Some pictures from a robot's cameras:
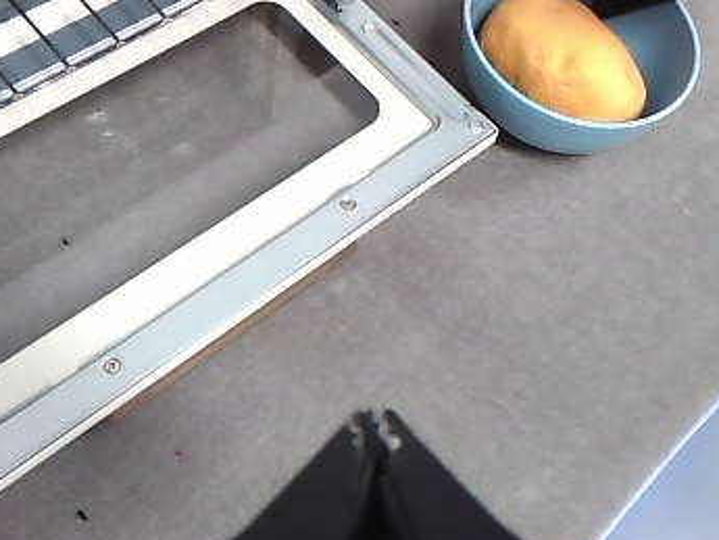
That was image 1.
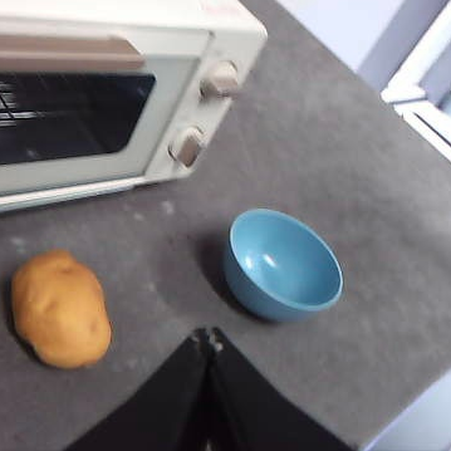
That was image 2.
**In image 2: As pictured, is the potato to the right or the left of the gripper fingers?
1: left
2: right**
1

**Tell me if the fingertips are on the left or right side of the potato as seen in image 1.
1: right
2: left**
2

